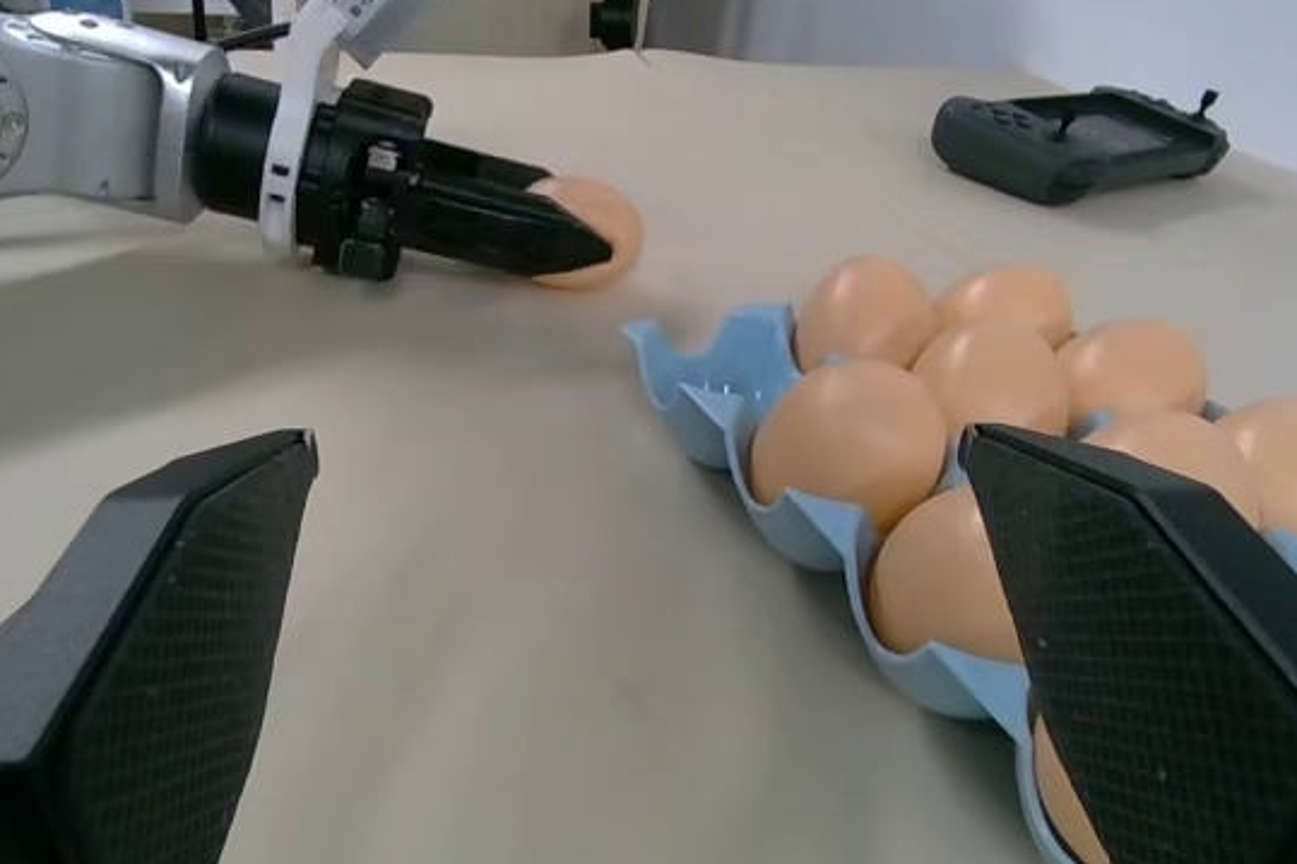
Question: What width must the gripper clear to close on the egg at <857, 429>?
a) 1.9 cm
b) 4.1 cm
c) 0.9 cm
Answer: b

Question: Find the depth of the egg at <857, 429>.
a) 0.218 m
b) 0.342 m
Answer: a

